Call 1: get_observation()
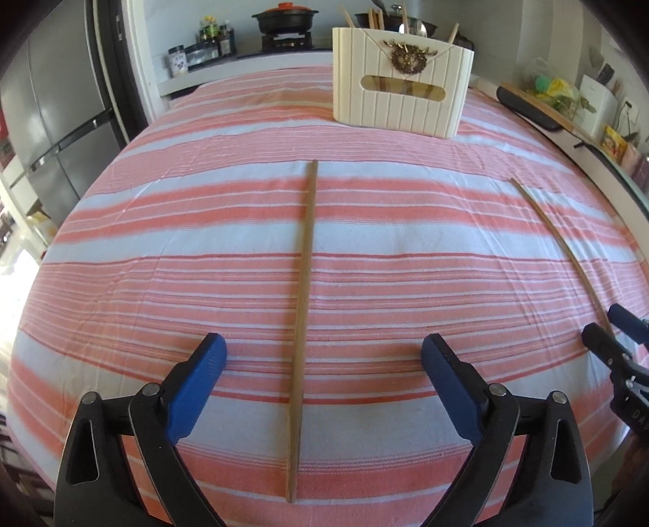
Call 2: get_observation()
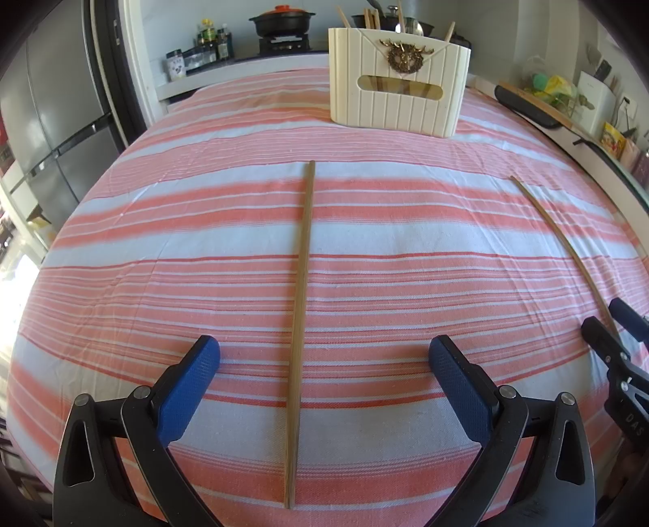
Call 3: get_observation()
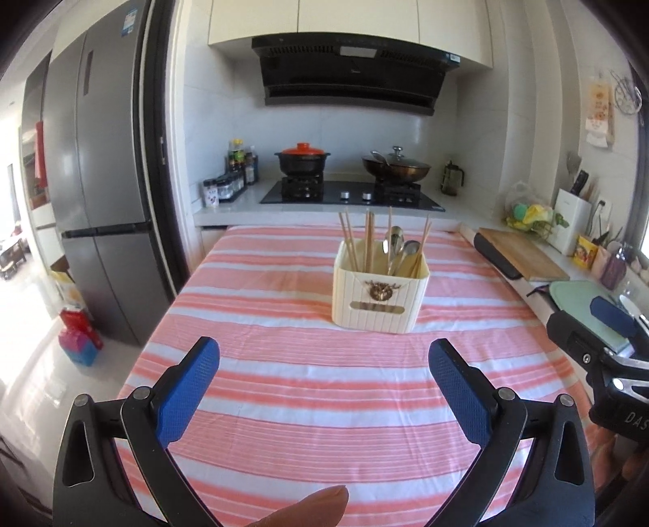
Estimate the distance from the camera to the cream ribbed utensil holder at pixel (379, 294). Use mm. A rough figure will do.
403 mm

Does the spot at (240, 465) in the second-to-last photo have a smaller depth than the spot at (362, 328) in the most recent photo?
Yes

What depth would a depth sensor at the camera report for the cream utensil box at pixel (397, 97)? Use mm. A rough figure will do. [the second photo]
222 mm

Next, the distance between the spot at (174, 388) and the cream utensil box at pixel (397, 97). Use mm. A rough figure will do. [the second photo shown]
308 mm

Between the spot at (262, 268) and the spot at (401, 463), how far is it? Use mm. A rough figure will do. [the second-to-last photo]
120 mm

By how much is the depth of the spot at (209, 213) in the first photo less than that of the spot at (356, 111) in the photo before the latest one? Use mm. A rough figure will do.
75 mm

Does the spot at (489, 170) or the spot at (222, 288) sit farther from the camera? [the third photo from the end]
The spot at (489, 170)

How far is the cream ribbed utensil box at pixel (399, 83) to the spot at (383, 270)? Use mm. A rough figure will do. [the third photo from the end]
221 mm

